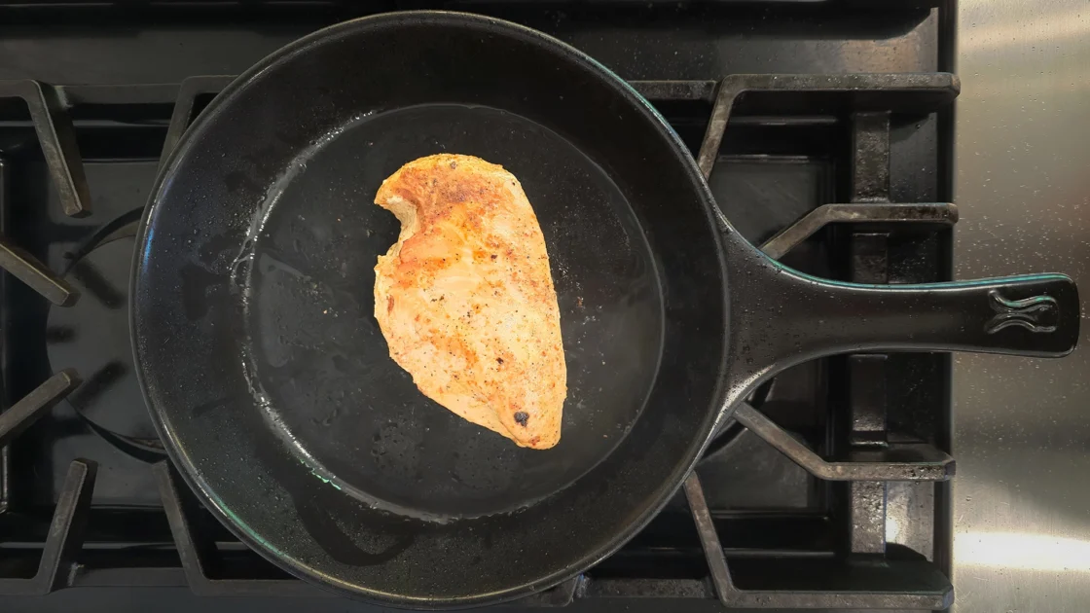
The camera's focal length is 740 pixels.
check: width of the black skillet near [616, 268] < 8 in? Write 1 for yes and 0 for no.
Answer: 0
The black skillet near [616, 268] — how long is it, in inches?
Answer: 17.3 in or so.
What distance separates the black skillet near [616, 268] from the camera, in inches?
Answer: The camera is 13.7 in from the black skillet near [616, 268].
